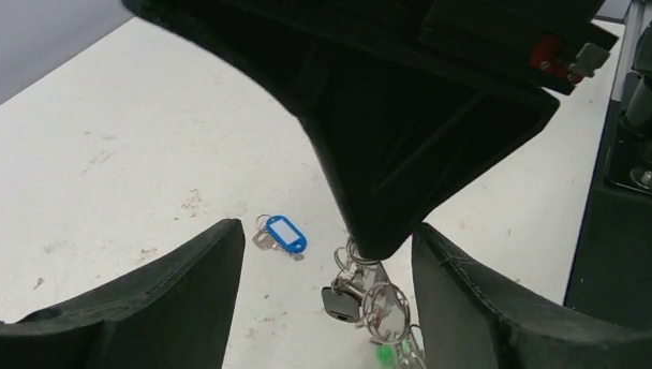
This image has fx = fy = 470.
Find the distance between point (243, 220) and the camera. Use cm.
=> about 45.7 centimeters
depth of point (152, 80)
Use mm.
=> about 631 millimeters
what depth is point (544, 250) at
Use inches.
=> about 16.0 inches
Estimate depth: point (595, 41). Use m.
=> about 0.094 meters
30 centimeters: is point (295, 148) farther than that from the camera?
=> yes
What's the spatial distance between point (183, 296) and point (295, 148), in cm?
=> about 42.7 centimeters
